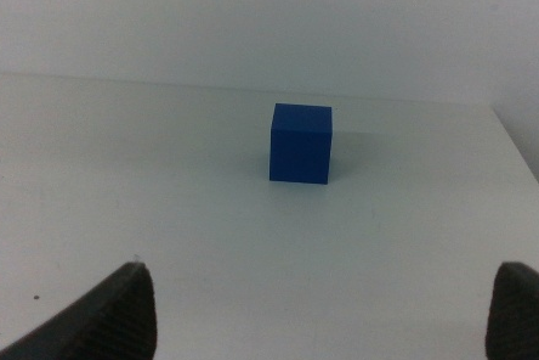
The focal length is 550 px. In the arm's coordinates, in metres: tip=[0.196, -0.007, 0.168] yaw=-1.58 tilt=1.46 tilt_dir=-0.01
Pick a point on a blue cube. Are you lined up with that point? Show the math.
Blue cube: pixel (302, 142)
Where the gripper would land if it went straight down: below the image
Offset right in the image ≈ 0.006 m
Offset up in the image ≈ 0.323 m
Image right, in the arm's axes = (cos(yaw), sin(yaw)) = (cos(-1.58), sin(-1.58)) = (-0.009, -1.000)
Image up, in the arm's axes = (-sin(yaw), cos(yaw)) = (1.000, -0.009)
Move = offset right * image right + offset up * image up = 0.006 * (-0.009, -1.000) + 0.323 * (1.000, -0.009) = (0.323, -0.009) m
New position = tip + move = (0.196, -0.007) + (0.323, -0.009) = (0.519, -0.016) m
Distance to move = sqrt(0.323^2 + (-0.009)^2) = 0.323 m
Lined up (within 0.02 m)? 0.323 >= 0.02, so no
